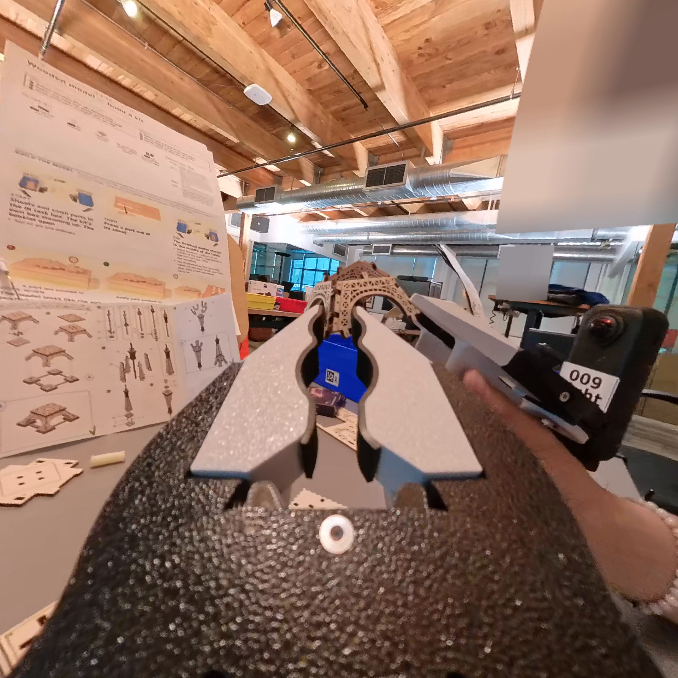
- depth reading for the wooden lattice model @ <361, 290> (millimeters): 152
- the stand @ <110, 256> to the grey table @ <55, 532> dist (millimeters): 346
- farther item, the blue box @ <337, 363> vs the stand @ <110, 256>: blue box
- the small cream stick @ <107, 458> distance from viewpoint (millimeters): 271
